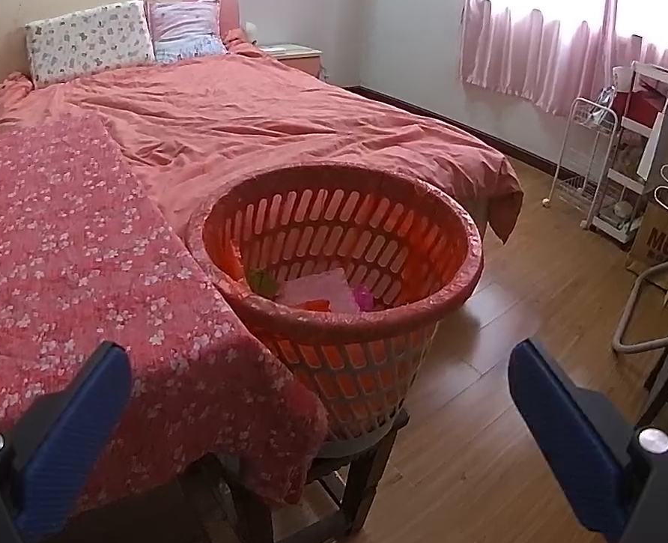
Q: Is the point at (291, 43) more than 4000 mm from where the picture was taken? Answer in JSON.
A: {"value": false}
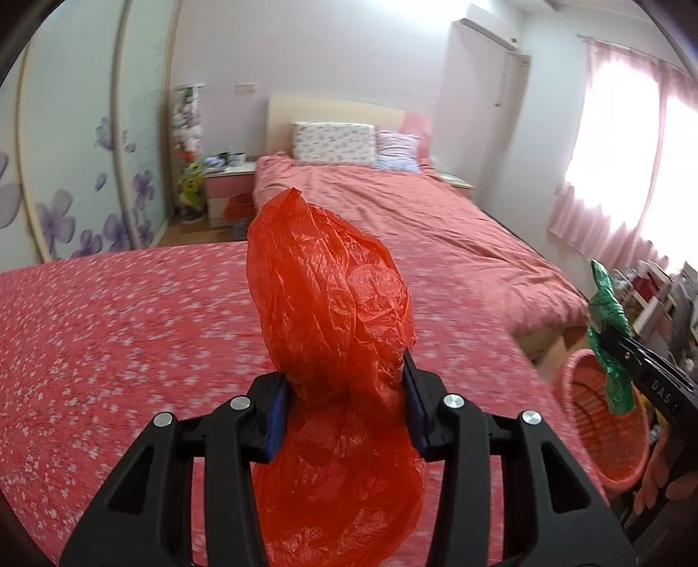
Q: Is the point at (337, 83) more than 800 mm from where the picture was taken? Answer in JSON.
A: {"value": true}
